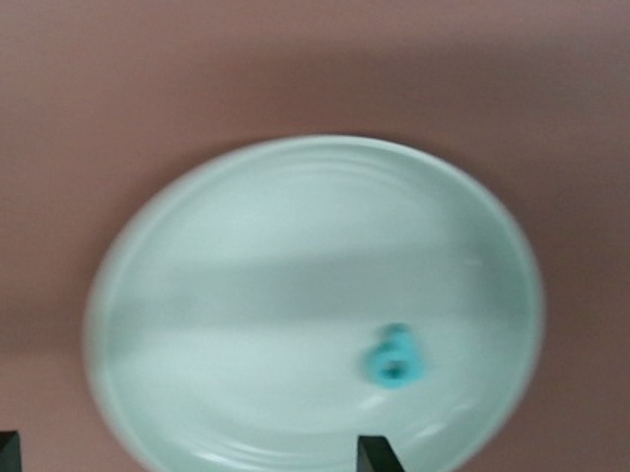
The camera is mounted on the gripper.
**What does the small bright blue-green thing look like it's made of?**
Probably plastic

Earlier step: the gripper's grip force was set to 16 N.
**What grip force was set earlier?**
The grip force was set to 16 N.

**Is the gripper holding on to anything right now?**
No, the gripper doesn't appear to be holding anything.

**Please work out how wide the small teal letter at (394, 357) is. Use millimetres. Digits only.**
29

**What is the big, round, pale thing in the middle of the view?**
A plate or shallow bowl

